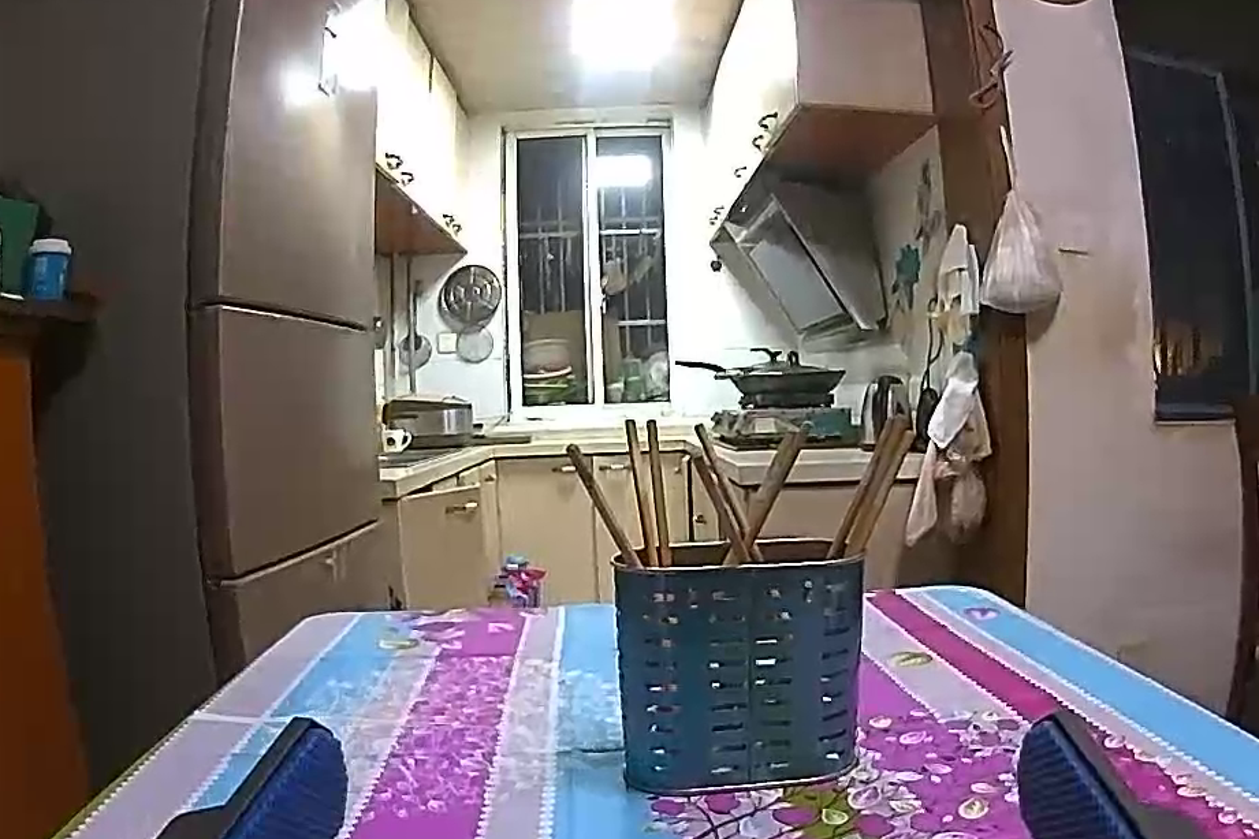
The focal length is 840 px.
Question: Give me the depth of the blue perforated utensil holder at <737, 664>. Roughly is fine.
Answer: Approximately 47 centimeters

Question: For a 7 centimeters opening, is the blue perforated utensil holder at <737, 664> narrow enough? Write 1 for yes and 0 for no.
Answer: 0

